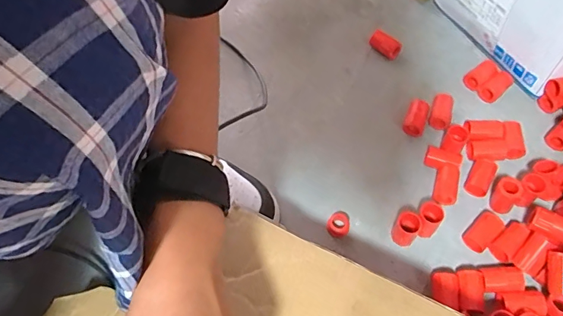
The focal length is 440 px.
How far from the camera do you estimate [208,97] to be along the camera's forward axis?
0.301 meters

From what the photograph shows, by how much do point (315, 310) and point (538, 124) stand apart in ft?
1.233

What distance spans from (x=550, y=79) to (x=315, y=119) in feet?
0.902

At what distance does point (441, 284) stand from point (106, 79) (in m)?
0.394

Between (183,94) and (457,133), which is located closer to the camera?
(183,94)

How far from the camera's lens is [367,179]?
502mm

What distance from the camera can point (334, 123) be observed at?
54.6 cm

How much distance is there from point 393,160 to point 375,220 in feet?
0.267

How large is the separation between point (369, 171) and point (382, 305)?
192mm

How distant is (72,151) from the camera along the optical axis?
122 millimetres

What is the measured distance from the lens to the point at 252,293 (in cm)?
35.2

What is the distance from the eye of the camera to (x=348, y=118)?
55.0 cm

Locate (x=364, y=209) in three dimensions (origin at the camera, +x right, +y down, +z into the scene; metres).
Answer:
(0.091, 0.057, 0.481)

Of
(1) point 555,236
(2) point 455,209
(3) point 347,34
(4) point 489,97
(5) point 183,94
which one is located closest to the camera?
(5) point 183,94

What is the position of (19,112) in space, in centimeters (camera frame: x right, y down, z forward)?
(-6.2, -1.1, 10.5)

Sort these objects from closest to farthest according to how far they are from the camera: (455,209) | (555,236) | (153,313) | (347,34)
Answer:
(153,313)
(555,236)
(455,209)
(347,34)

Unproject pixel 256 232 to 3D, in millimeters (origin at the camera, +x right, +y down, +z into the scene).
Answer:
(-21, 64, 380)

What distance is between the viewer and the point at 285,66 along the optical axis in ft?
1.949

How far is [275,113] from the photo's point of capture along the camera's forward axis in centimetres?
56.0

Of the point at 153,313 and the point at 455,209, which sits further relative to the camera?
the point at 455,209

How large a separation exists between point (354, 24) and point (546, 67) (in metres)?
0.251

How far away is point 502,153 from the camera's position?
49.3cm

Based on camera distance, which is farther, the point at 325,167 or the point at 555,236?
the point at 325,167
